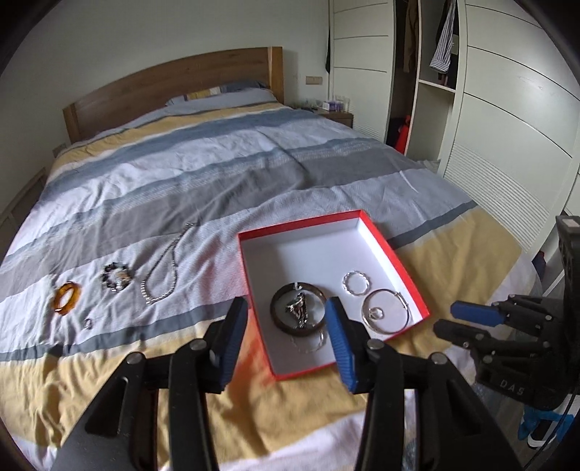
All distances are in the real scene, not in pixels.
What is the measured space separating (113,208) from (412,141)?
5.589 ft

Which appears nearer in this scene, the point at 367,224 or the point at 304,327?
the point at 304,327

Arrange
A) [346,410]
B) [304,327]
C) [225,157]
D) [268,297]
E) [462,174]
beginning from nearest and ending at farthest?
1. [346,410]
2. [304,327]
3. [268,297]
4. [225,157]
5. [462,174]

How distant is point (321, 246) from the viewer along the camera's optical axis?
34.8 cm

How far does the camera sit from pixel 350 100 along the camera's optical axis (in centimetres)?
154.3

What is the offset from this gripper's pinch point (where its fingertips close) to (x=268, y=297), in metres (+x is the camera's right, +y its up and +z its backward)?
(-0.024, -0.036, -0.157)

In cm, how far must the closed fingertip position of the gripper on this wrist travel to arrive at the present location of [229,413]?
15.8

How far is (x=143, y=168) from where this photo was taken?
626 mm

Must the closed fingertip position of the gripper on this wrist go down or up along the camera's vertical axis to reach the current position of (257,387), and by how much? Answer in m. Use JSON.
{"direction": "down", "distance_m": 0.122}

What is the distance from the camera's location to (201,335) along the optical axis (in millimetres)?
241

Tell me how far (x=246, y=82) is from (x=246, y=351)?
1.782 metres

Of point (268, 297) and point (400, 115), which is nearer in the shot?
point (268, 297)

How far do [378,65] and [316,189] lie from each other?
143.3 centimetres

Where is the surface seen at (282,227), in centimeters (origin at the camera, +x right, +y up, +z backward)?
(-0.7, 2.4, -33.1)

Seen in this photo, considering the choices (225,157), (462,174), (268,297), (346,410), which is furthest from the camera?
(462,174)

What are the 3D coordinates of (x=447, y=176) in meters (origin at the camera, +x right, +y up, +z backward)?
(0.946, 0.397, -1.022)

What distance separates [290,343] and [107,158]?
126.3cm

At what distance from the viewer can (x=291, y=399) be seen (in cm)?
19.5

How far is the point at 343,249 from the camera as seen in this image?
1.132 feet

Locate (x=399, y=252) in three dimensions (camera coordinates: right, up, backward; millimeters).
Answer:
(183, -14, -331)

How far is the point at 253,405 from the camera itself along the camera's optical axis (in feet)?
0.624

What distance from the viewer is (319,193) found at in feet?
1.442

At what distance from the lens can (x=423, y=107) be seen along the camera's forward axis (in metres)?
1.102

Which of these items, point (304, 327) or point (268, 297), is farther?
point (268, 297)

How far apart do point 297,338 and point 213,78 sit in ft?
5.917

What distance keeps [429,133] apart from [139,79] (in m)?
2.205

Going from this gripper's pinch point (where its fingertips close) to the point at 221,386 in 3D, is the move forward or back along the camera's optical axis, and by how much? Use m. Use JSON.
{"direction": "back", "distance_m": 0.065}
